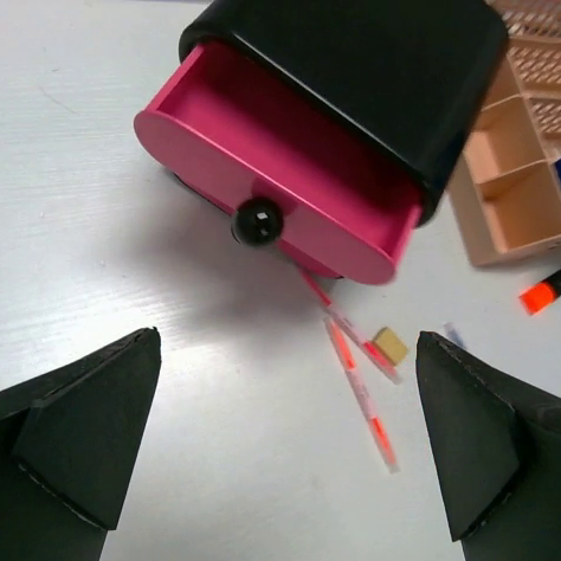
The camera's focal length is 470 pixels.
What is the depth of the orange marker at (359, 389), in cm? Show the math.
Actual span ≈ 14.9 cm
Edges: (328, 317), (394, 468)
Apparent span = √((394 − 328)² + (468 − 317)²) = 165 px
Distance = focal length × actual span / apparent span = 470 × 14.9 / 165 = 42.4 cm
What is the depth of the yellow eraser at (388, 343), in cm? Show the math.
Actual span ≈ 3.5 cm
Edges: (378, 332), (403, 359)
Apparent span = √((403 − 378)² + (359 − 332)²) = 37 px
Distance = focal length × actual span / apparent span = 470 × 3.5 / 37 = 44.5 cm
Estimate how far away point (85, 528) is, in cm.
10.1
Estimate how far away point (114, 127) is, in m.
0.419
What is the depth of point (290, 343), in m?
0.420
